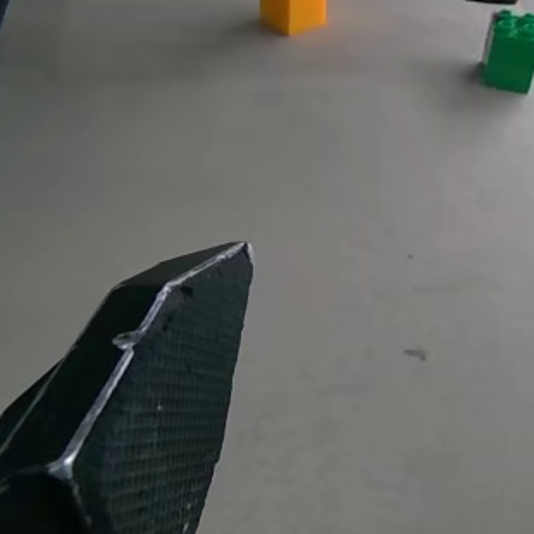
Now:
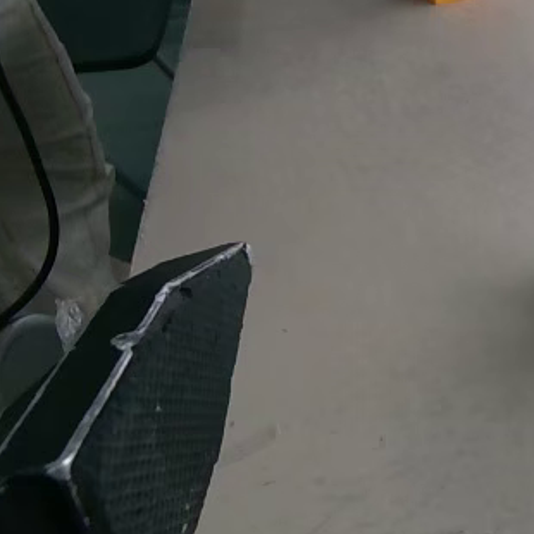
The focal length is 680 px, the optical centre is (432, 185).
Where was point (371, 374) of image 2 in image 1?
hidden
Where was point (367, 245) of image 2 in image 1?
hidden
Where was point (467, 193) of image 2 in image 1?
[299, 222]
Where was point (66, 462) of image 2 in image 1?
on the gripper
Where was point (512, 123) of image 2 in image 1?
[346, 151]
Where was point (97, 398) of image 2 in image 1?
on the gripper
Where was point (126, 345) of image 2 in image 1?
on the gripper
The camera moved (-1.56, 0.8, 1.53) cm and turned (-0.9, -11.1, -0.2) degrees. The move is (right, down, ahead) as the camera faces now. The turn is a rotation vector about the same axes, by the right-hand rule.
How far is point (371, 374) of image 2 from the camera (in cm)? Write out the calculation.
Same point in image 1: hidden, so can't triangulate
Depth: about 23.5 cm
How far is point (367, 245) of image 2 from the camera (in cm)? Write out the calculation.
Same point in image 1: hidden, so can't triangulate
Depth: about 28.0 cm
